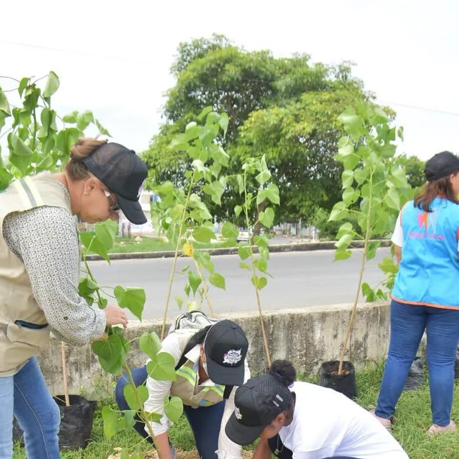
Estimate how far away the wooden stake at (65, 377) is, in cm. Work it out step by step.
Edges: (62, 341), (67, 406)
True size ≈ 33.8 cm
Size in the image = √((67 - 62)² + (406 - 341)²) = 65 px
Focal length ≈ 520 px
Depth = focal length × true size / size in the image = 520 × 33.8 / 65 = 270.4 cm
